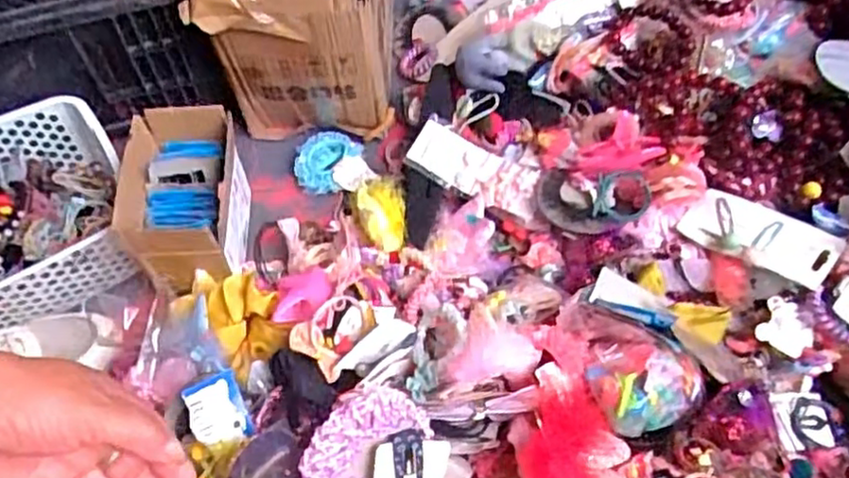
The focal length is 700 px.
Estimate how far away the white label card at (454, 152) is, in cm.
72.4
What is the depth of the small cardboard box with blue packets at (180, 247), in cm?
66.3
